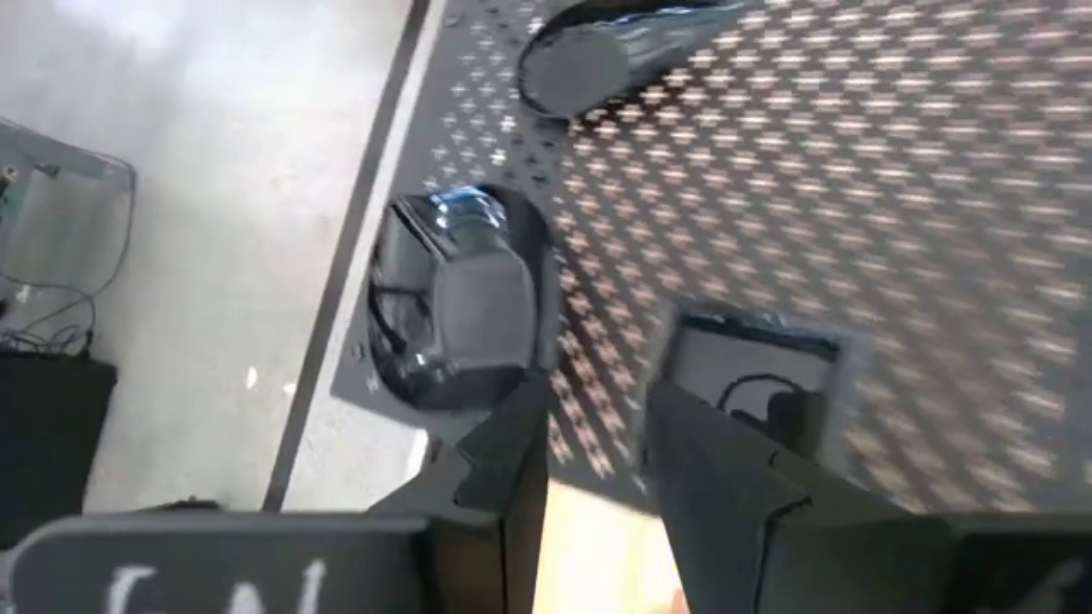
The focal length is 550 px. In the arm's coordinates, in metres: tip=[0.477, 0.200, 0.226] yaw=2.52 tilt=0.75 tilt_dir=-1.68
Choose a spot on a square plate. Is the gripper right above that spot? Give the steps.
Square plate: pixel (749, 369)
Going straight down, the gripper lands at: (687, 434)
Gap right in the image ≈ 0.022 m
Gap up in the image ≈ 0.019 m
Image right, in the arm's axes = (cos(yaw), sin(yaw)) = (cos(2.52), sin(2.52)) = (-0.813, 0.582)
Image up, in the arm's axes = (-sin(yaw), cos(yaw)) = (-0.582, -0.813)
Move = gap right × image right + gap up × image up = 0.022 × (-0.813, 0.582) + 0.019 × (-0.582, -0.813) = (-0.029, -0.003) m
Goal = tip + move = (0.477, 0.200) + (-0.029, -0.003) = (0.448, 0.197) m
Length of the move = √((-0.029)² + (-0.003)²) = 0.029 m
Lined up (within 0.02 m)? 0.029 ≥ 0.02, so no
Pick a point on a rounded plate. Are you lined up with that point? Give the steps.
Rounded plate: pixel (461, 299)
Going straight down, the gripper lands at: (687, 434)
Gap right in the image ≈ -0.070 m
Gap up in the image ≈ 0.047 m
Image right, in the arm's axes = (cos(yaw), sin(yaw)) = (cos(2.52), sin(2.52)) = (-0.813, 0.582)
Image up, in the arm's axes = (-sin(yaw), cos(yaw)) = (-0.582, -0.813)
Move = gap right × image right + gap up × image up = -0.070 × (-0.813, 0.582) + 0.047 × (-0.582, -0.813) = (0.030, -0.079) m
Goal = tip + move = (0.477, 0.200) + (0.030, -0.079) = (0.507, 0.121) m
Length of the move = √(0.030² + (-0.079)²) = 0.085 m
Lined up (within 0.02 m)? 0.085 ≥ 0.02, so no
